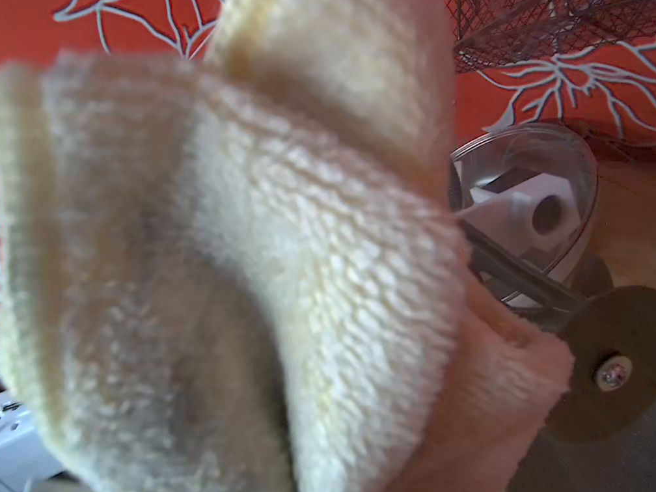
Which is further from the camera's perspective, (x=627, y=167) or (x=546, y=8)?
(x=627, y=167)

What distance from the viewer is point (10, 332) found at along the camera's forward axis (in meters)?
0.06

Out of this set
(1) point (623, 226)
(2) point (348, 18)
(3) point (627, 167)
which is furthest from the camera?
(3) point (627, 167)

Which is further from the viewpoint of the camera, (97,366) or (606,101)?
(606,101)

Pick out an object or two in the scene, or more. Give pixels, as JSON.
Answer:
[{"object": "cloth", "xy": [218, 289]}]

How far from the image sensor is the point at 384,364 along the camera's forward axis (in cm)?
6.4

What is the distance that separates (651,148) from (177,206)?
697 millimetres

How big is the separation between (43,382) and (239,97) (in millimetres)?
47

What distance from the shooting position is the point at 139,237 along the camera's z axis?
0.06 metres

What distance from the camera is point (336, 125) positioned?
2.49 inches

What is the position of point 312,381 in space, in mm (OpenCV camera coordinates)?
(-3, 20, 68)

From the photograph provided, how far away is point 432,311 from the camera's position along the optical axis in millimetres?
61

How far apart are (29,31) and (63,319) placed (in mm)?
704

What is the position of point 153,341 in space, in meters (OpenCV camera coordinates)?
(-0.026, 0.013, 0.064)

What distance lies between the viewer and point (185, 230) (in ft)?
0.20

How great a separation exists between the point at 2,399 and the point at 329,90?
0.34 m

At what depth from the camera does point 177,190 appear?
0.06 metres

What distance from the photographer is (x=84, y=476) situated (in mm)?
68
